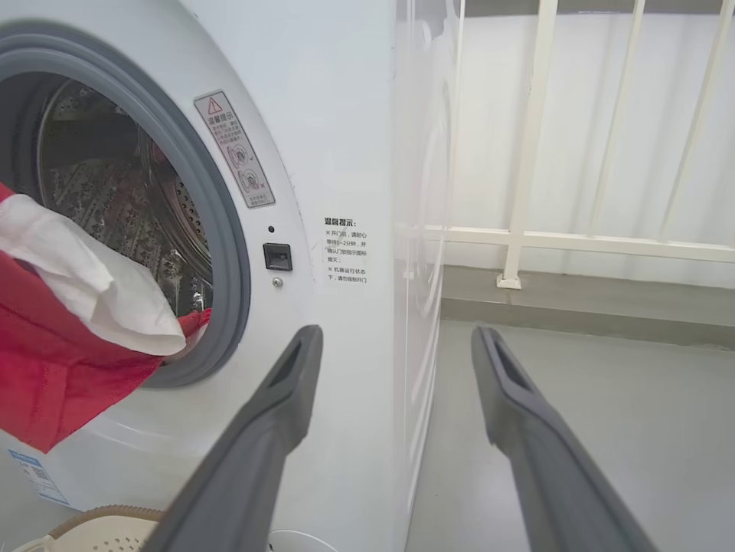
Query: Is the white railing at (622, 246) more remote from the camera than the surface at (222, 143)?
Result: yes
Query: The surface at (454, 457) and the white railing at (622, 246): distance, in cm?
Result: 84.5
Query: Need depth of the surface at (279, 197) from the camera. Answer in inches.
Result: 11.2
